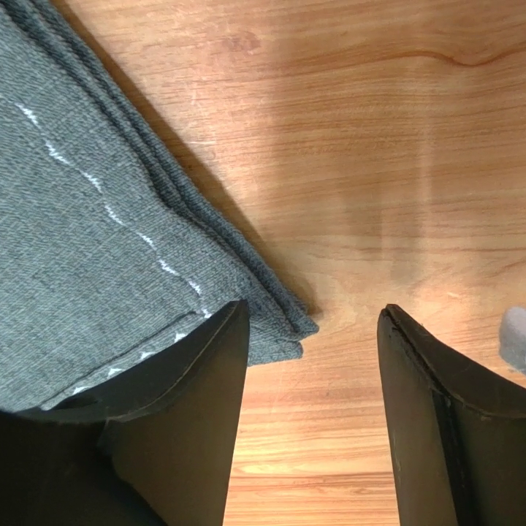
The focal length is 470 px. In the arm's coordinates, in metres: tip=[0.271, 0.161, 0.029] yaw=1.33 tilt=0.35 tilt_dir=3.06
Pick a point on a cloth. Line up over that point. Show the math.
Cloth: at (47, 253)
Spot straight below the gripper: (313, 284)
Offset right in the image ≈ -0.093 m
Offset up in the image ≈ 0.011 m
Image right, in the arm's axes = (cos(yaw), sin(yaw)) = (cos(1.33), sin(1.33)) = (0.238, 0.971)
Image up, in the arm's axes = (-sin(yaw), cos(yaw)) = (-0.971, 0.238)
Move = offset right * image right + offset up * image up = -0.093 * (0.238, 0.971) + 0.011 * (-0.971, 0.238) = (-0.033, -0.088) m
New position = tip + move = (0.271, 0.161) + (-0.033, -0.088) = (0.238, 0.073) m
Length of the move = sqrt((-0.033)^2 + (-0.088)^2) = 0.094 m
Lined up to begin with (within 0.02 m)? 0.094 >= 0.02, so no
